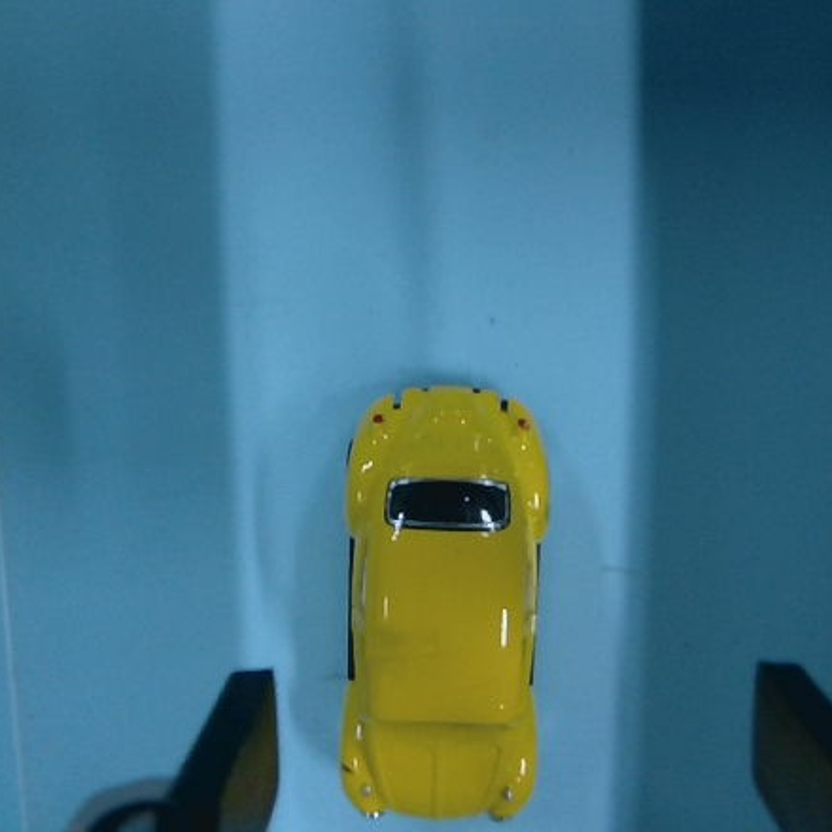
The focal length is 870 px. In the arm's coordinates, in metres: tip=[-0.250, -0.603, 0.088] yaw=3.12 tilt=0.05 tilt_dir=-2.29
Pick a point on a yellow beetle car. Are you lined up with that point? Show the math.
Yellow beetle car: at (445, 462)
Going straight down, the gripper lands at: (496, 630)
Offset right in the image: about -0.011 m
Offset up in the image: about 0.038 m
Image right, in the arm's axes = (cos(yaw), sin(yaw)) = (cos(3.12), sin(3.12)) = (-1.000, 0.022)
Image up, in the arm's axes = (-sin(yaw), cos(yaw)) = (-0.022, -1.000)
Move = offset right * image right + offset up * image up = -0.011 * (-1.000, 0.022) + 0.038 * (-0.022, -1.000) = (0.010, -0.038) m
New position = tip + move = (-0.250, -0.603) + (0.010, -0.038) = (-0.240, -0.641) m
Length of the move = sqrt(0.010^2 + (-0.038)^2) = 0.039 m
Lined up (within 0.02 m)? 0.039 >= 0.02, so no
